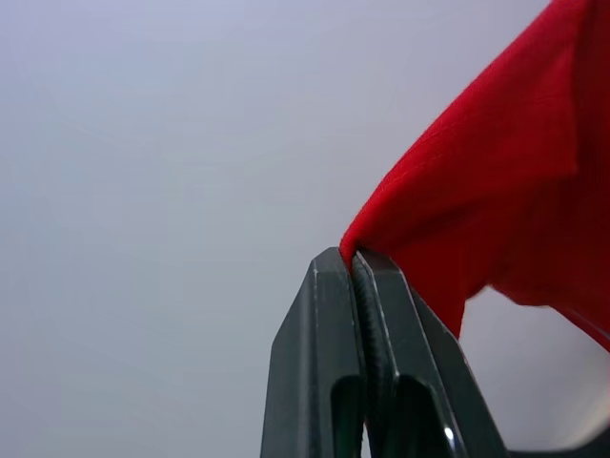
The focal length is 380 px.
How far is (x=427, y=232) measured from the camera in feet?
0.325

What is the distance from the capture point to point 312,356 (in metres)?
0.062

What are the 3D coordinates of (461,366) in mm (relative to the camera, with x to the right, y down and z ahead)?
(27, 24, 63)

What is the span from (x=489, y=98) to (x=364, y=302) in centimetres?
6.2

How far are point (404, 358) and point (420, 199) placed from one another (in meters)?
0.044

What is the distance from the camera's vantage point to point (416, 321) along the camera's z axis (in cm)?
6.8

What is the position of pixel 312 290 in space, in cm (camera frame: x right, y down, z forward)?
(0.1, 1.2, 7.4)

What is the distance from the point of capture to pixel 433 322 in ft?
0.225

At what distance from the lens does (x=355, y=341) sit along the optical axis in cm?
6.5

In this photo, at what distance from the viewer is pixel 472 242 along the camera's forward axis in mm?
108

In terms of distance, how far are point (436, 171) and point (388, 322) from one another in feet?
0.142

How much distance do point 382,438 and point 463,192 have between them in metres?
0.063

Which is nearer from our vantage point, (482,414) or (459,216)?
(482,414)

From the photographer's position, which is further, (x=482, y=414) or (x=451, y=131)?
(x=451, y=131)

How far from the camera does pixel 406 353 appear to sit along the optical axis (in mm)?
62

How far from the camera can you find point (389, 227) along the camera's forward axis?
9.2cm

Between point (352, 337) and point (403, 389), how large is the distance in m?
0.012

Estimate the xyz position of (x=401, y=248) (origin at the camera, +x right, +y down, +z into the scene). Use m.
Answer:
(0.025, 0.005, 0.099)

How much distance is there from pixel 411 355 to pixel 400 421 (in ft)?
0.036

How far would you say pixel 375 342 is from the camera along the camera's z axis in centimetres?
6.7

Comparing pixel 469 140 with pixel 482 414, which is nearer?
pixel 482 414
